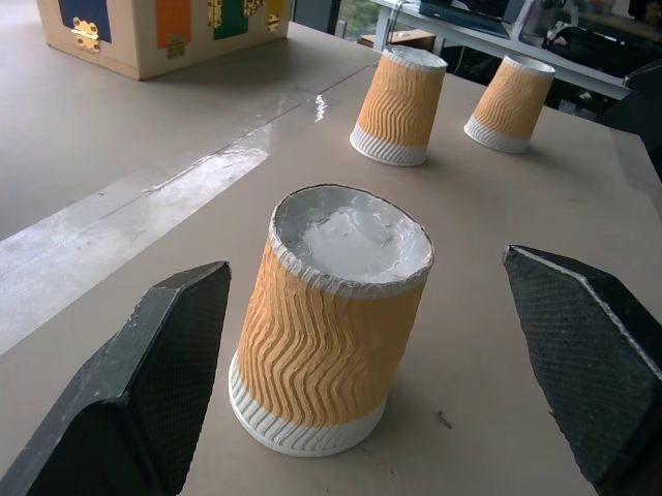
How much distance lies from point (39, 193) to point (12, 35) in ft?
0.955

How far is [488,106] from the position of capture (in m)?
0.422

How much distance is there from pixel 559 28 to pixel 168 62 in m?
1.304

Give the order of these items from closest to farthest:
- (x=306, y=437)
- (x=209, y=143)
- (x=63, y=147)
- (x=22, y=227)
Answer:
(x=306, y=437)
(x=22, y=227)
(x=63, y=147)
(x=209, y=143)

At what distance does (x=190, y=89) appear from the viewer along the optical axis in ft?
1.289

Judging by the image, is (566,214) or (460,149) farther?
(460,149)

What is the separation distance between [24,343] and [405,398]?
6.43 inches

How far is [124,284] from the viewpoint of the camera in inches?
7.88

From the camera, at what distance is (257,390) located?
14.7 centimetres

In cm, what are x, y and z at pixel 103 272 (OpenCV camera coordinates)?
(-11.5, 1.1, 20.3)

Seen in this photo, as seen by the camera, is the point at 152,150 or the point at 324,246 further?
the point at 152,150

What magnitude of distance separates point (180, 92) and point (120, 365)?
37.9cm

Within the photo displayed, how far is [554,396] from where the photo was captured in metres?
0.081

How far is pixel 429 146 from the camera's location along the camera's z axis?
40.5 cm

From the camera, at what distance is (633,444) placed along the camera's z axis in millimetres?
61

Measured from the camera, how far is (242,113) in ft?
1.234

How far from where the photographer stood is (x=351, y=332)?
12.5 centimetres

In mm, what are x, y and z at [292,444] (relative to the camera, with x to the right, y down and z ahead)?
(-15, 73, 151)

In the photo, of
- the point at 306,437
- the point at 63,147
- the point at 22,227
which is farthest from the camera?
the point at 63,147

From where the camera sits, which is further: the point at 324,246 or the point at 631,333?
the point at 324,246

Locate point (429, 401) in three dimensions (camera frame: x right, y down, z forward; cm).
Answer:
(4.4, 6.8, 18.3)

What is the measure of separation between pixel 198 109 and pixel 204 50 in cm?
12.3

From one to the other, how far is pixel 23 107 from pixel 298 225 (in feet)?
1.006
